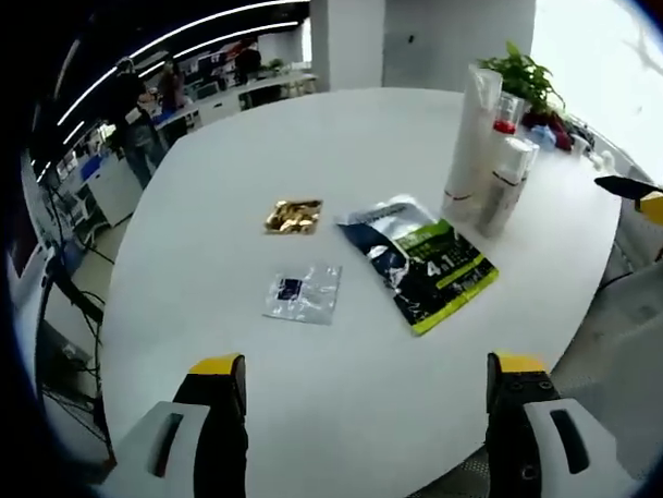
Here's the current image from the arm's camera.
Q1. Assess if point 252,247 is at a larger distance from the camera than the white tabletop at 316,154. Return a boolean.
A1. False

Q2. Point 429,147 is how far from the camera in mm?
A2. Approx. 404 mm

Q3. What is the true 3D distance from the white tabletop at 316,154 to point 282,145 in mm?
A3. Approx. 104 mm

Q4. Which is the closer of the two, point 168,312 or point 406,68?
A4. Point 168,312

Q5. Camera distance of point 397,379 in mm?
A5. Approx. 148 mm

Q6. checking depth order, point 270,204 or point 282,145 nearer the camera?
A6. Point 270,204

